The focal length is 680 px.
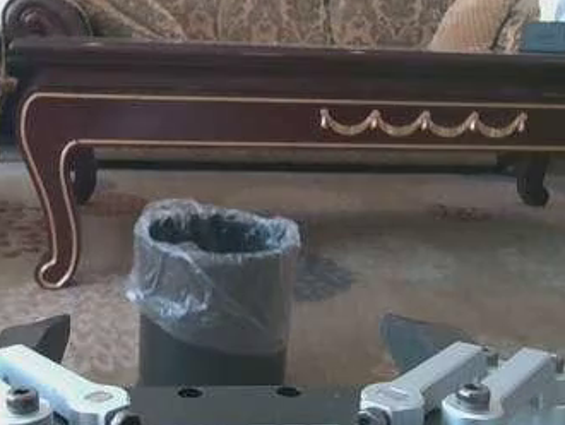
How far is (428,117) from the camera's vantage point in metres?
1.47

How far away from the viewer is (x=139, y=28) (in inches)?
95.81

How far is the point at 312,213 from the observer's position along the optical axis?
2.11 metres

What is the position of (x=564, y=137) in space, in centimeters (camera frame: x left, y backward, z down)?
(-61.0, -156.4, -16.6)

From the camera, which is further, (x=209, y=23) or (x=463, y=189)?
(x=209, y=23)

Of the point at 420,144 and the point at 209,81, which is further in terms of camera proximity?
the point at 420,144

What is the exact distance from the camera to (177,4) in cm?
299.0

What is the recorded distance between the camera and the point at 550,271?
1745 millimetres

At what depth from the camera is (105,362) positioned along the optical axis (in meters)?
1.10

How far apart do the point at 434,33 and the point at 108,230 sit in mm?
2085

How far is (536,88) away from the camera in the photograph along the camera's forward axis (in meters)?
1.50

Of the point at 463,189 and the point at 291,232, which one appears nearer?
the point at 291,232

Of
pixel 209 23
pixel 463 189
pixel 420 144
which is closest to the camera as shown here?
pixel 420 144

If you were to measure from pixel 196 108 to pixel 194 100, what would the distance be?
18mm

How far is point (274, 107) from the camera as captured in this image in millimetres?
1388

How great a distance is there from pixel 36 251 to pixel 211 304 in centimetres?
89.2

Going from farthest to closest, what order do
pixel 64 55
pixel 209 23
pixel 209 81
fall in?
pixel 209 23 → pixel 209 81 → pixel 64 55

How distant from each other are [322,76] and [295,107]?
3.27 inches

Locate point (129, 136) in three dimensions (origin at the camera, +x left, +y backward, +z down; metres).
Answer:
(0.306, -1.315, -0.152)

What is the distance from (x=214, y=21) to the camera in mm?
3073

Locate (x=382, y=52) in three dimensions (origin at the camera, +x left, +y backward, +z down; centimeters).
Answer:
(-18.7, -130.8, -30.7)

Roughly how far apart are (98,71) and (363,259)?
2.670 feet

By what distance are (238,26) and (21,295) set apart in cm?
206.1
